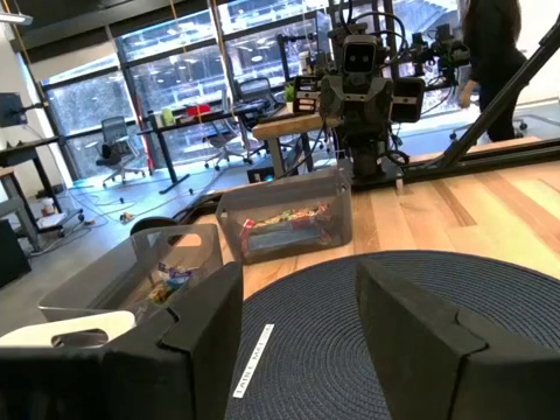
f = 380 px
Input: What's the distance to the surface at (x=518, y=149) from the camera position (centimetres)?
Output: The surface at (x=518, y=149) sits about 72.5 centimetres away.
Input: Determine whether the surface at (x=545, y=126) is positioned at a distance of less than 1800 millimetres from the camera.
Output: No
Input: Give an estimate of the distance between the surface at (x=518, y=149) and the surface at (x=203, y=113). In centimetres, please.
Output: Roughly 417.1 centimetres.
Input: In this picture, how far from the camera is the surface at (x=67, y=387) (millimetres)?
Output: Close to 34 millimetres.
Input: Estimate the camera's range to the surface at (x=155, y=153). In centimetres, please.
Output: About 498.3 centimetres.
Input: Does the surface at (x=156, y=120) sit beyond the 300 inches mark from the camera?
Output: No
